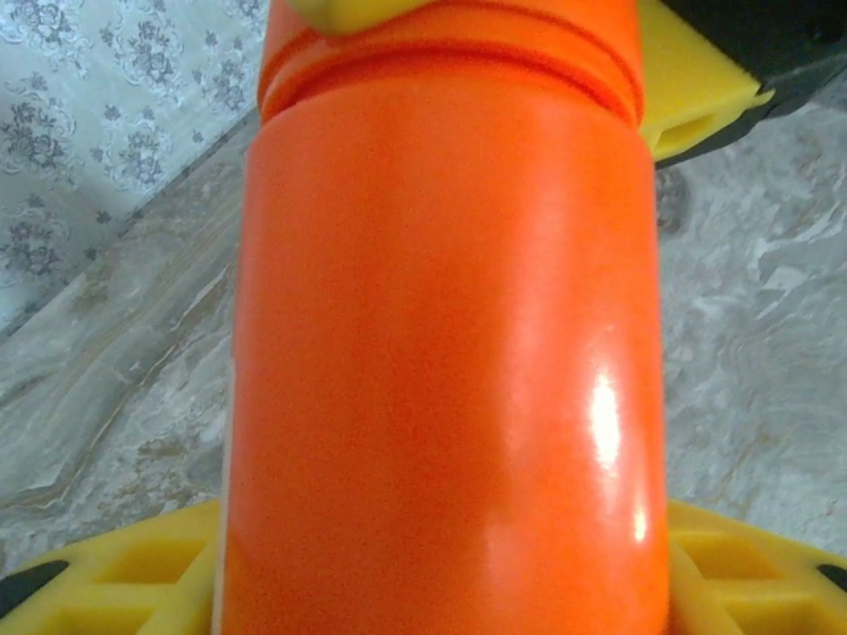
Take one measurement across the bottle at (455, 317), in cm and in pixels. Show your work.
Physical size: about 5.0 cm
Edge pixels: (236, 317), (658, 317)
Size in the image = 658 - 236 = 422 px
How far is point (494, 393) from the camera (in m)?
0.051
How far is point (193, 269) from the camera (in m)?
0.424
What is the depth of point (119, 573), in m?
0.063
